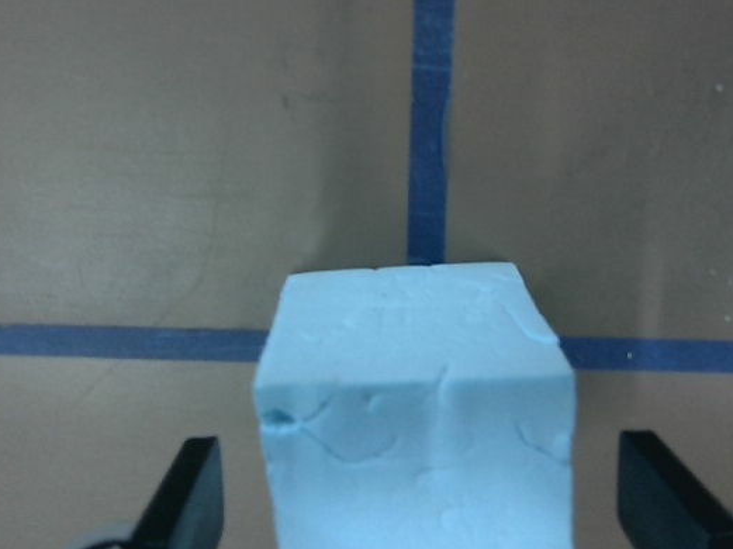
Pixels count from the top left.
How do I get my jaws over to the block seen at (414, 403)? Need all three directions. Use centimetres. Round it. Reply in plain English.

0 cm left, 3 cm up and 4 cm back in the hand's frame.

